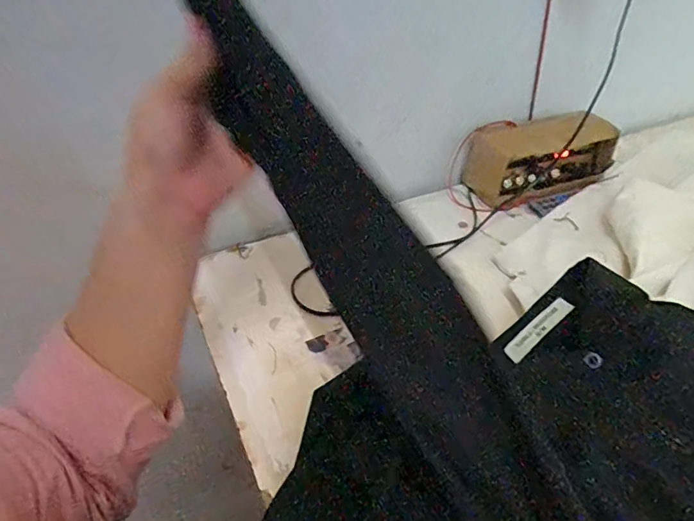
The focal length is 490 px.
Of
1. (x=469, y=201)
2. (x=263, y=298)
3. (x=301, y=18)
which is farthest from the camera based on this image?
(x=469, y=201)

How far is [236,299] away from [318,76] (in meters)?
0.234

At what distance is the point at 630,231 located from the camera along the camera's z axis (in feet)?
1.663

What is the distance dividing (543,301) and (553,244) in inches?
5.94

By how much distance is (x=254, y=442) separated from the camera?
15.02 inches

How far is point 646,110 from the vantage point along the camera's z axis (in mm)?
747

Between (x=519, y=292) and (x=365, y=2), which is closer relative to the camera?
(x=365, y=2)

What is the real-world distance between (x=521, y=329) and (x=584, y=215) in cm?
26.3

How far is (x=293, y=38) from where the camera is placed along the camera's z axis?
288 millimetres

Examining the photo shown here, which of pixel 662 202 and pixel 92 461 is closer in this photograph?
pixel 92 461

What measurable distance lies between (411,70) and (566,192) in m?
0.282

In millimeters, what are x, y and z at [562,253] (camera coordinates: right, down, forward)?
(234, -7, 528)

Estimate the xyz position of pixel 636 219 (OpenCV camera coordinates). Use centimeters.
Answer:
(30.8, -4.4, 51.8)

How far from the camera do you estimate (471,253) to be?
0.545 metres

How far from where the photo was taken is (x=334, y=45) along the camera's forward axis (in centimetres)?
34.8

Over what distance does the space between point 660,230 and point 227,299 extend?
17.59 inches

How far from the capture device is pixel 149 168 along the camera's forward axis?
0.834 feet

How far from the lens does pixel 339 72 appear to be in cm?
38.4

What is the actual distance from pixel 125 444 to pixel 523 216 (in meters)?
0.492

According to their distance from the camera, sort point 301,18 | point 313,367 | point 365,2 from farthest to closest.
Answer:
point 313,367, point 365,2, point 301,18

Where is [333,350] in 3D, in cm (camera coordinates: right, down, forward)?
(-1.2, 8.3, 45.1)

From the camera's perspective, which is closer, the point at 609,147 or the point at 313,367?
the point at 313,367

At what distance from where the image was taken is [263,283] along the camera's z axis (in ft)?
1.670
